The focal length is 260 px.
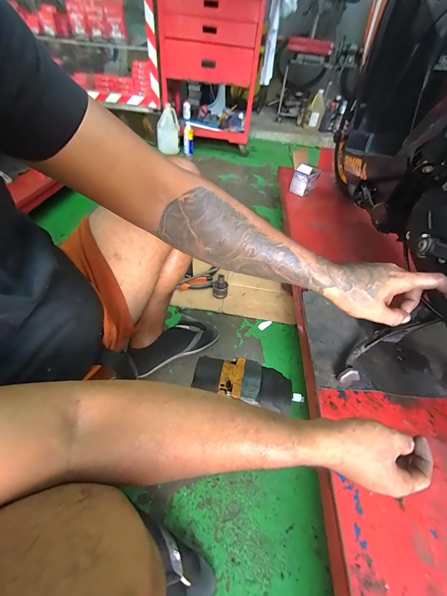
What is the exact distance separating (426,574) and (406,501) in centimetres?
7.8

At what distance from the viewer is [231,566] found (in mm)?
443

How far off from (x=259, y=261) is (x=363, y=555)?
42.4 centimetres

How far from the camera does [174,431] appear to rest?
229mm

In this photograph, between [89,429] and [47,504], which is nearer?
[47,504]

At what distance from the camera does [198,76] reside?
67.43 inches

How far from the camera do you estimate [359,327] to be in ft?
2.068

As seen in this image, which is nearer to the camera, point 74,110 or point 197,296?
point 74,110

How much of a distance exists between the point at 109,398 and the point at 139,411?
2.9 cm

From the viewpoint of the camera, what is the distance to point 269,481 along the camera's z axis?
1.744ft

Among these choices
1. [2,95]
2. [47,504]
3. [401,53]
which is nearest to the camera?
[47,504]

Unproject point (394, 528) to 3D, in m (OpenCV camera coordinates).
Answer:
(0.247, 0.334, 0.380)

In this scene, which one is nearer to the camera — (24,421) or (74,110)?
(24,421)

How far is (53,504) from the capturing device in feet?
0.557

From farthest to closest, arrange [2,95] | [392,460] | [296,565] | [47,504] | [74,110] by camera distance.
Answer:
[296,565]
[392,460]
[74,110]
[2,95]
[47,504]

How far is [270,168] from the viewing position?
1971 mm

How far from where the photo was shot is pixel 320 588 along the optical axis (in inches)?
16.95

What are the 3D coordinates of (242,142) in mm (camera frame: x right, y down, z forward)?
(144, -1159, 1953)

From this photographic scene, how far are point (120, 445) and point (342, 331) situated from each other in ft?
1.767

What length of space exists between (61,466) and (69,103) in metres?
0.291

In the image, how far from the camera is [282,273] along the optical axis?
13.78 inches

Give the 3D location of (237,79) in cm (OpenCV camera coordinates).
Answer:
(9.2, -140.1, 168.1)
